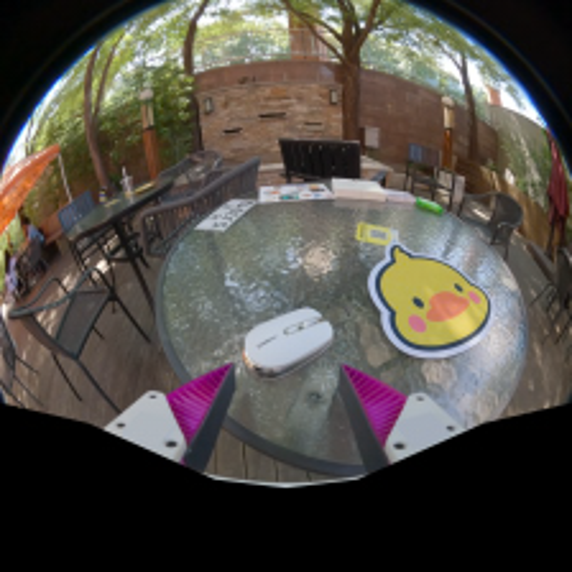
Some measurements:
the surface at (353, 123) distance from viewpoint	323cm
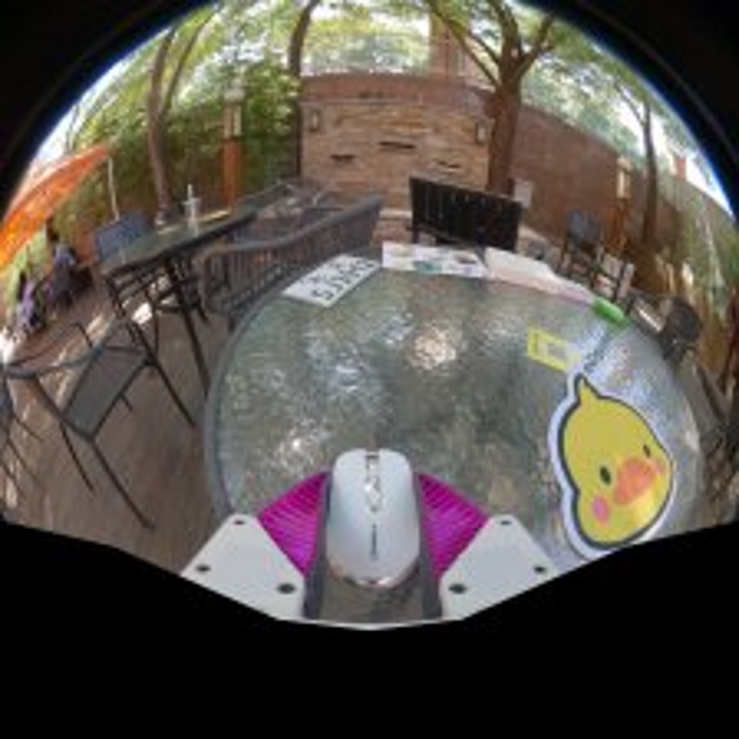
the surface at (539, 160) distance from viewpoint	291cm
